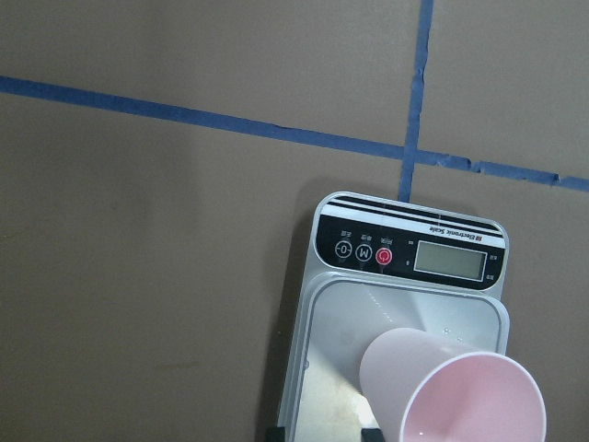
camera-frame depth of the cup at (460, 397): 26.0cm.
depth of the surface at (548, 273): 34.2cm.
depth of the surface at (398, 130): 31.3cm.
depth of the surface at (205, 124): 28.8cm.
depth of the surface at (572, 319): 34.8cm.
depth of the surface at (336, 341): 27.8cm.
